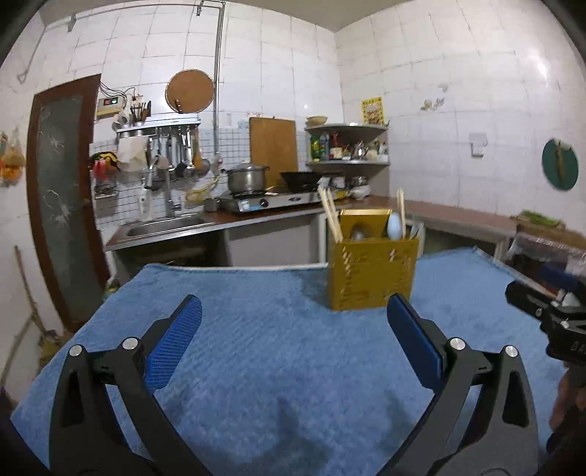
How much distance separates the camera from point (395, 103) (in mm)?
1553

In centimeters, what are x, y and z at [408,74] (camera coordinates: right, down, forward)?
(96.4, -132.6, 134.7)

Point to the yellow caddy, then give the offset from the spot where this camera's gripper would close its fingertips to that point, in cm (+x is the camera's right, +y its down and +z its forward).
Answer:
[372, 273], offset (12.8, 2.9, 21.5)

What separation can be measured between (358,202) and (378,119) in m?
0.86

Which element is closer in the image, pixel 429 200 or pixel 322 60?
pixel 429 200

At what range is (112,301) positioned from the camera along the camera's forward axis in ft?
1.15

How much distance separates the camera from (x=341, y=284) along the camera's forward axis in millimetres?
351

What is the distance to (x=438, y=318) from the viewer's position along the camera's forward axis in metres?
0.30

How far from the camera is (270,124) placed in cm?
163.3

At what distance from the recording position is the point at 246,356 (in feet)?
0.87

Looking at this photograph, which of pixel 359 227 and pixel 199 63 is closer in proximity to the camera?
pixel 359 227

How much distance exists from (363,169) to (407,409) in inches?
80.86

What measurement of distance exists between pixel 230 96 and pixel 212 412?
177.8 cm

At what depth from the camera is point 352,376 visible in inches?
8.84

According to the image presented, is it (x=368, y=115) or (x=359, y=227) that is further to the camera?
(x=368, y=115)

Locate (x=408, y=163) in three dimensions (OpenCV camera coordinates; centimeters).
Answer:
(94.8, -57.1, 161.7)

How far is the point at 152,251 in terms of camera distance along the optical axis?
92.9 centimetres

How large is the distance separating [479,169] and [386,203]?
0.78m

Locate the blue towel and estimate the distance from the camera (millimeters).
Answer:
(256,330), 321 millimeters
